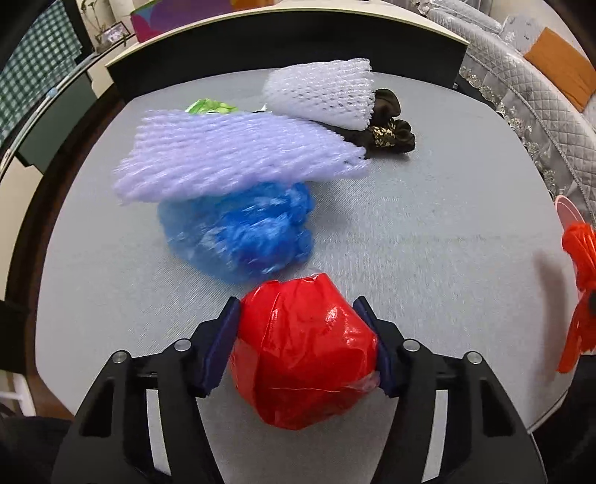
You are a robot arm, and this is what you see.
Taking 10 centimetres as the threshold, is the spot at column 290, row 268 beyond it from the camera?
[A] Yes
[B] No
A
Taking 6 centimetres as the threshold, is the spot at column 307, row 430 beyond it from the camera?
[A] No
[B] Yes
B
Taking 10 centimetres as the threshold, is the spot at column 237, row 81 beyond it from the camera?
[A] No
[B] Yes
B
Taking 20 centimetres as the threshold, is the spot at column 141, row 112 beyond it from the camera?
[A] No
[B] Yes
B
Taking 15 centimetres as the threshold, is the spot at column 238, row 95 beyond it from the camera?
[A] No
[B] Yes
B
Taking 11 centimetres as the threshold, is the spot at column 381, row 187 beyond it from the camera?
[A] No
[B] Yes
B
